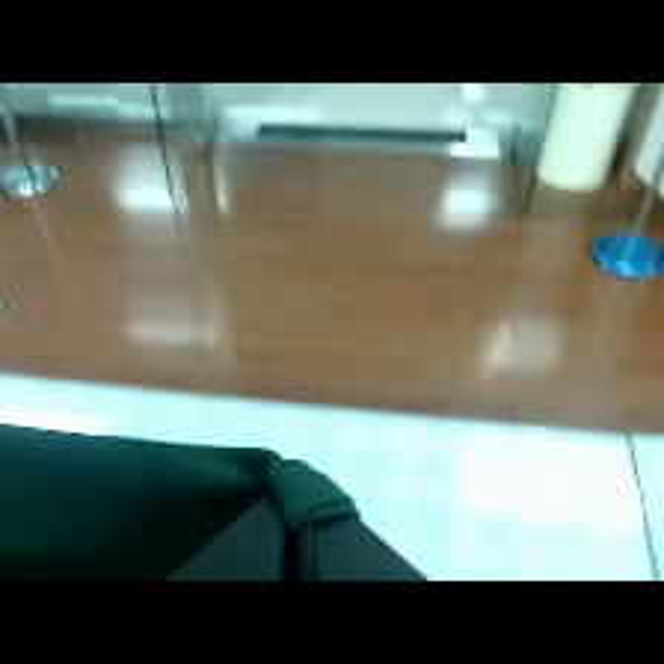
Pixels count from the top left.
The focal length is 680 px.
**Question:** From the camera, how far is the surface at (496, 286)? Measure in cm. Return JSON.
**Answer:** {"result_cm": 111.0}

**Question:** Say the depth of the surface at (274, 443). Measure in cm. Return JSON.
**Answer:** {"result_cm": 87.9}

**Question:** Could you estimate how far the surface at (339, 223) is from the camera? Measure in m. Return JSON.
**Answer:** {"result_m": 1.250}

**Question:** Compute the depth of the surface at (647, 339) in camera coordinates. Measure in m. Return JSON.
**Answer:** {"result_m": 1.019}

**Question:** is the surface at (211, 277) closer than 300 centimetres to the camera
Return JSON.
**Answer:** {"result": true}

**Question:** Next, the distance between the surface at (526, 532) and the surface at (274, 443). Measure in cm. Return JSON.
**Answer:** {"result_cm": 32.1}

